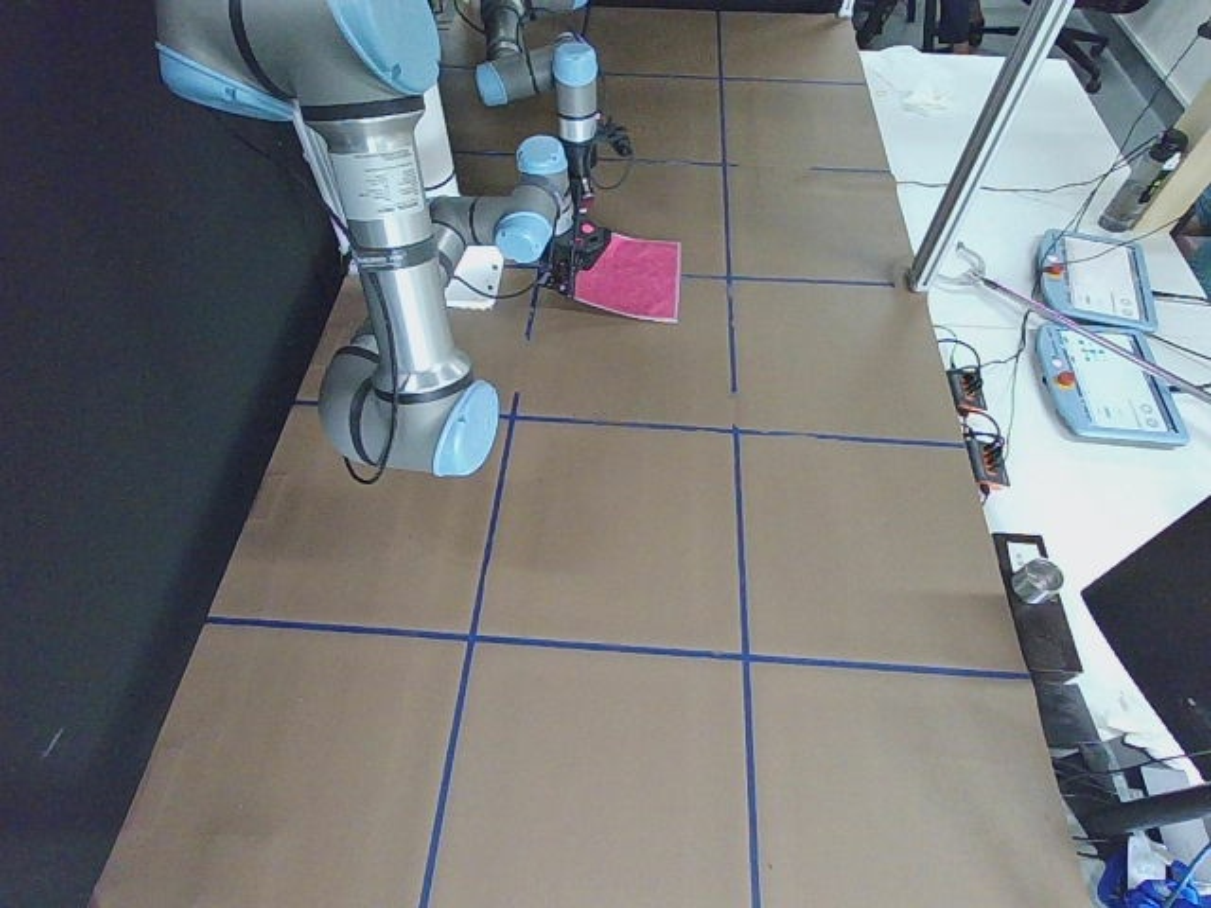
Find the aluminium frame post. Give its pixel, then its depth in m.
(1034, 29), 1.021 m
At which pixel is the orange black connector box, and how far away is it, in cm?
(965, 384), 137.8 cm
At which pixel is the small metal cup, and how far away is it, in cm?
(1035, 581), 107.9 cm
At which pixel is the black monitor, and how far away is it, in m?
(1151, 610), 0.890 m
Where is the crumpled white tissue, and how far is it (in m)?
(922, 101), 2.038 m
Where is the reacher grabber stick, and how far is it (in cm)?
(977, 275), 159.4 cm
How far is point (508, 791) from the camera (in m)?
0.91
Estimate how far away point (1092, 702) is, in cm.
105.1
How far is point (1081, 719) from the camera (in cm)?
102.5
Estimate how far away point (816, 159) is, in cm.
170.6
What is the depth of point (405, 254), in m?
0.71
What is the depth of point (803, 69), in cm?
195.4
